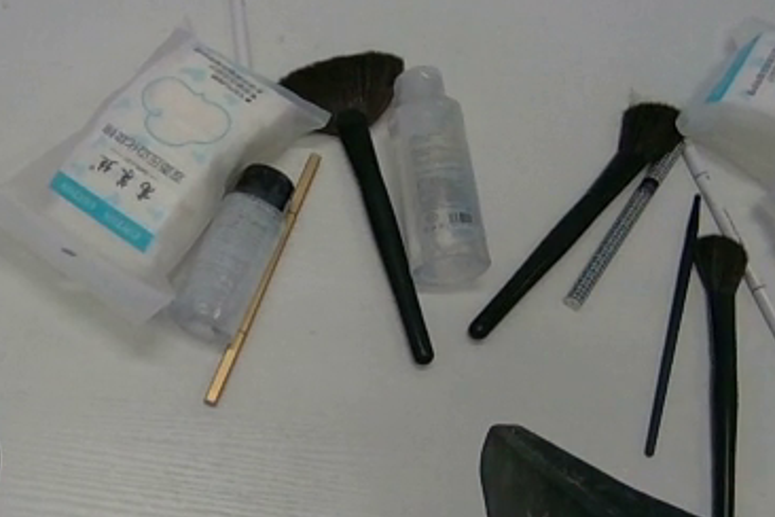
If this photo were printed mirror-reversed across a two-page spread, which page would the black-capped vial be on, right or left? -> Right
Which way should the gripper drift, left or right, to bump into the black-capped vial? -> Left
